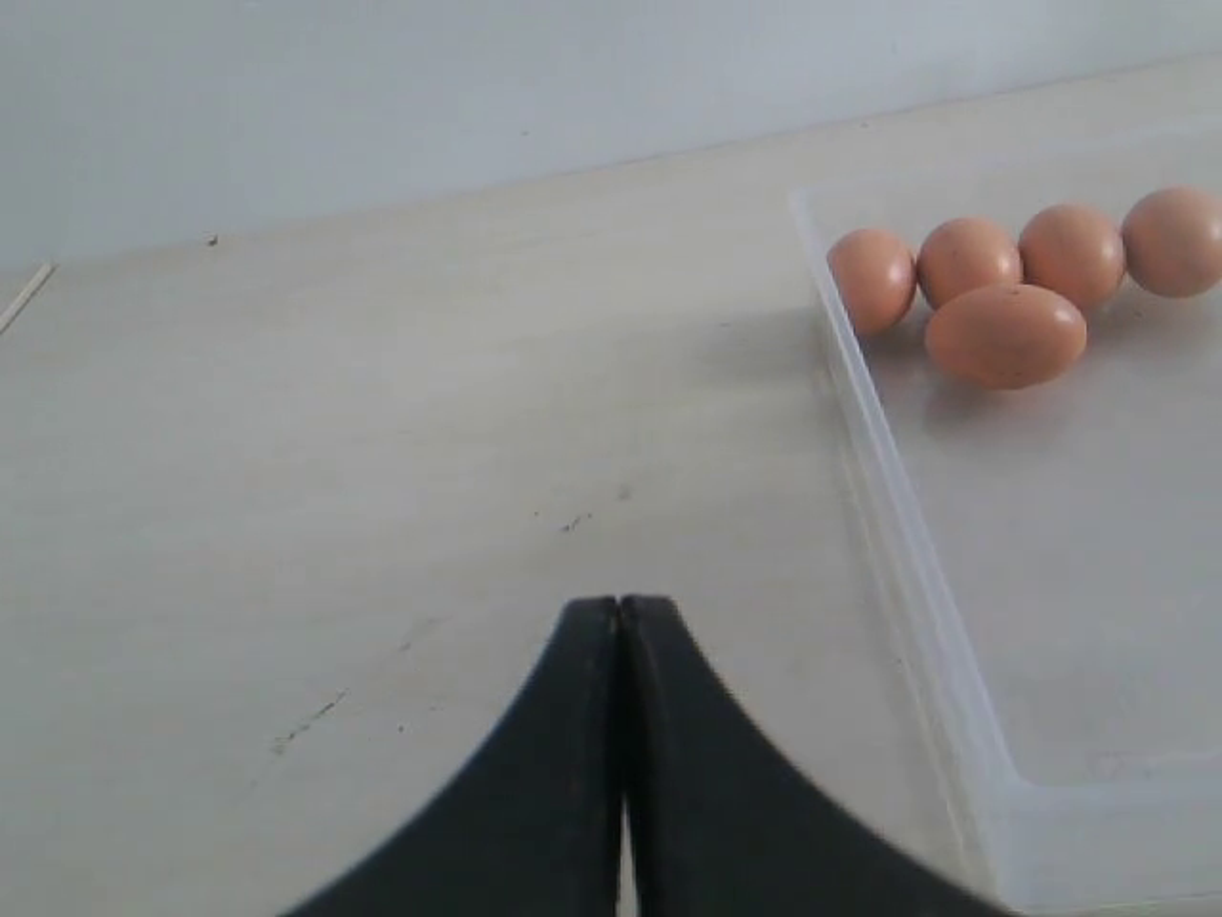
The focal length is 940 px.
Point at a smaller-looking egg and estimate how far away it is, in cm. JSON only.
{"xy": [871, 266], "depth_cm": 40.2}
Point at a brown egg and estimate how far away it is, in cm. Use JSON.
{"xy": [1007, 335], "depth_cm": 36.0}
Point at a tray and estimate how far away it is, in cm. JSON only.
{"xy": [1045, 520], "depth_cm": 33.3}
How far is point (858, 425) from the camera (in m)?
0.38
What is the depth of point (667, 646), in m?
0.10
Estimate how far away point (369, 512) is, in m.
0.39
